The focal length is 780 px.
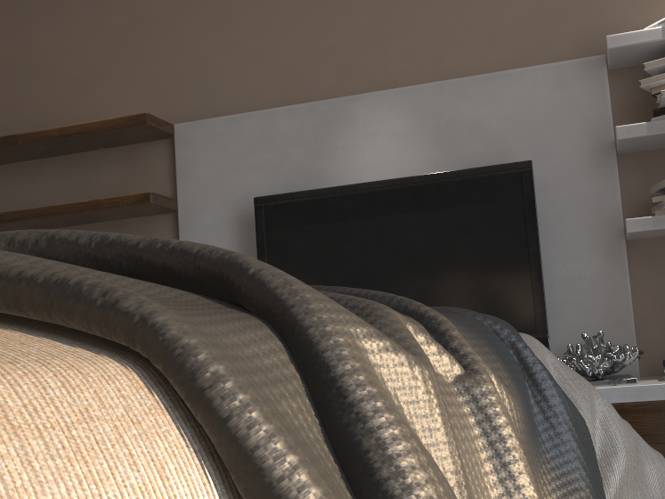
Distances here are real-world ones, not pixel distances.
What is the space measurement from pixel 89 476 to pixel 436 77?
2.96 m

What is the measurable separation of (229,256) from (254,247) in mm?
2808

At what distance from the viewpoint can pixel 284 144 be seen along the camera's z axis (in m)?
3.28

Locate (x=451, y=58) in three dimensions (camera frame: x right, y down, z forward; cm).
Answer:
(48, -76, 310)

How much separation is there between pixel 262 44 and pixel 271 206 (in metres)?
0.76

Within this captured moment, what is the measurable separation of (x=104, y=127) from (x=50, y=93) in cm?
58

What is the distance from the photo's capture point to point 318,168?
10.5 feet

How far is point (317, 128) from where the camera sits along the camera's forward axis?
324cm

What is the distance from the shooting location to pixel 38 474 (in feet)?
0.95

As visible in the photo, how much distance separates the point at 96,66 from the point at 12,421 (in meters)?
3.64

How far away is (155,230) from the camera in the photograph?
3507 millimetres

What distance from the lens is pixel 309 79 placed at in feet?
10.9

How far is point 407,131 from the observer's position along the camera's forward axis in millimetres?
3094

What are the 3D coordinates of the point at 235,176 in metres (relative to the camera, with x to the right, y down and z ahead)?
(-0.40, -0.30, 3.35)

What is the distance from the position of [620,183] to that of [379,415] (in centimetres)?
264

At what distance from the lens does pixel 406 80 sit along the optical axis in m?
3.16

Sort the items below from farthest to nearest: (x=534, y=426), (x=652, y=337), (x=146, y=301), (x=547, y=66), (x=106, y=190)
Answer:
(x=106, y=190), (x=547, y=66), (x=652, y=337), (x=534, y=426), (x=146, y=301)

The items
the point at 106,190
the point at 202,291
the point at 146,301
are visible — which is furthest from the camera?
the point at 106,190

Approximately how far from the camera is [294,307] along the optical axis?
453 millimetres

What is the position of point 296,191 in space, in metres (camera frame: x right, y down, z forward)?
(-0.14, -0.24, 3.24)

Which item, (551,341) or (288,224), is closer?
(551,341)

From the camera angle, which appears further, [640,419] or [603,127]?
[603,127]

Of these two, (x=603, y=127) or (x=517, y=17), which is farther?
(x=517, y=17)
